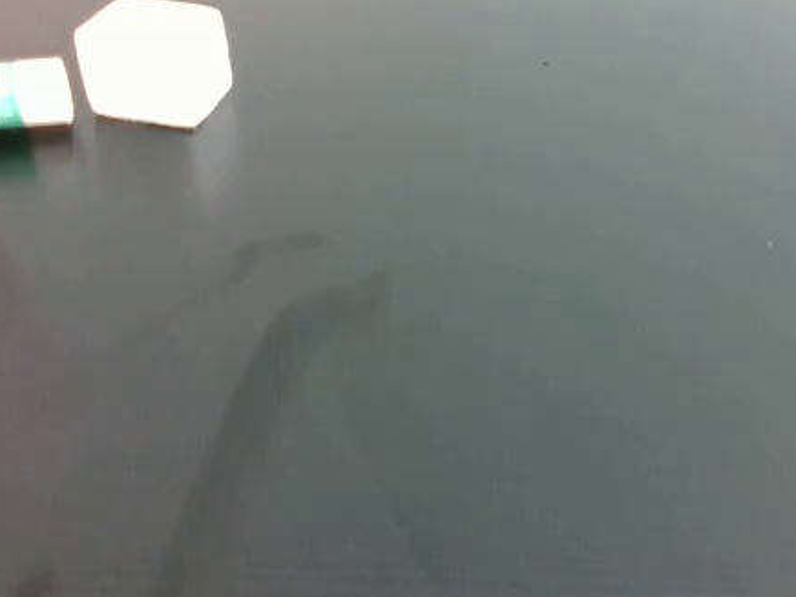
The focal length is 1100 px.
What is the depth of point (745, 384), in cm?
29.8
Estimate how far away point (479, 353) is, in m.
0.301
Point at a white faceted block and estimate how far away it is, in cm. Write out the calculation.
Location: (152, 53)
Edges: (77, 51), (230, 72)
Size in pixels = √((230 − 77)² + (72 − 51)²) = 154 px
True size ≈ 5.2 cm
Depth = focal length × true size ÷ size in pixels = 1100 × 5.2 ÷ 154 = 37.1 cm
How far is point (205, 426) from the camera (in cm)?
27.3
